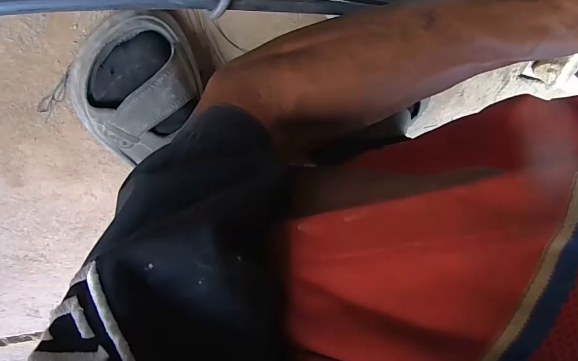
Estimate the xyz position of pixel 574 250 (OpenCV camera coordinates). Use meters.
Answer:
(0.076, 0.023, 0.086)

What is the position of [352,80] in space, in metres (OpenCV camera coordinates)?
(0.030, -0.048, 0.184)

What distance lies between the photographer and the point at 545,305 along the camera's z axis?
0.282 ft

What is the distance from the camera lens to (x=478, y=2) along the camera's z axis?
7.39 inches

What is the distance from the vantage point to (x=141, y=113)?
0.299 m

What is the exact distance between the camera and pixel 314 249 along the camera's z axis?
139 mm

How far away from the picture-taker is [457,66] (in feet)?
0.629

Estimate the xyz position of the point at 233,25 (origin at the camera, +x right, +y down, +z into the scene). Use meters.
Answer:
(-0.056, -0.144, 0.349)

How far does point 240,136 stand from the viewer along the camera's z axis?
0.557ft

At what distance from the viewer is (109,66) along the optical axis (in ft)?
0.929

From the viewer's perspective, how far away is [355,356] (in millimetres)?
109

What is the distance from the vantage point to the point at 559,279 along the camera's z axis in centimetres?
8.6
